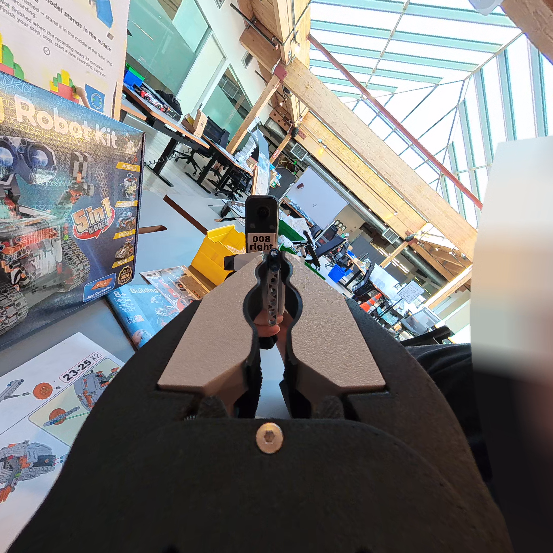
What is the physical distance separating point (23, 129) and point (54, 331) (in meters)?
0.21

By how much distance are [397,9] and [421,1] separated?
395mm

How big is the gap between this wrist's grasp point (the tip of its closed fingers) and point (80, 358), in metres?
0.28

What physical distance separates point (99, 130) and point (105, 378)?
0.901ft

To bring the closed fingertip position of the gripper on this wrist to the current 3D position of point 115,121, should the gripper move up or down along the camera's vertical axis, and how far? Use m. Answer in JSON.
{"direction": "up", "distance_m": 0.160}

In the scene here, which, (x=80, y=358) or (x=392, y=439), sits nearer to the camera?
(x=392, y=439)

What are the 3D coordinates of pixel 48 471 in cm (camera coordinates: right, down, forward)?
(-18.5, 15.9, 18.9)

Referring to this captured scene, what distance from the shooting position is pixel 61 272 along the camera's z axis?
0.25 m

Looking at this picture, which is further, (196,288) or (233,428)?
(196,288)

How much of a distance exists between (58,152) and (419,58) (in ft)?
23.64

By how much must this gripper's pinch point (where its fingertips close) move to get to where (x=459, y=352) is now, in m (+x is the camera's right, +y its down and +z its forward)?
(0.276, 0.128, 0.195)

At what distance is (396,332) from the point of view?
4.62 metres

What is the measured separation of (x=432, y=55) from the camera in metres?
4.66

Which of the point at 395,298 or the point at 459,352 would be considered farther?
the point at 395,298

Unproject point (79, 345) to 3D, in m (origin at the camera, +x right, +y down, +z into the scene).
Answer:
(-0.238, 0.083, 0.280)

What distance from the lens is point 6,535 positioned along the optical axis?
0.510ft

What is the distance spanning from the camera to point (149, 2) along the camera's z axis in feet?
12.15

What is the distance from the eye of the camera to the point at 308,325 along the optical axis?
0.08 metres

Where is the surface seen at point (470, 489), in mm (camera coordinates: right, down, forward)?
(38, 42, 46)

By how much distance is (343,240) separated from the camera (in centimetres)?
265.5

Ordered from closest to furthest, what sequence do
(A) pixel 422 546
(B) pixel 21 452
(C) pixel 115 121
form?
(A) pixel 422 546 → (B) pixel 21 452 → (C) pixel 115 121

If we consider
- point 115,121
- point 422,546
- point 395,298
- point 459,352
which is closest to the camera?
point 422,546

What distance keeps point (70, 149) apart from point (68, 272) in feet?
0.42

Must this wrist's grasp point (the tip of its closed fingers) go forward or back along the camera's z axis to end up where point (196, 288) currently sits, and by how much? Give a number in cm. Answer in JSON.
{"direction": "forward", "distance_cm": 37.8}

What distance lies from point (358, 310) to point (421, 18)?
6.71 meters

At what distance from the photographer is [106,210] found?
0.28 meters

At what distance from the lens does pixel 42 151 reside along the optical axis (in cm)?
19.8
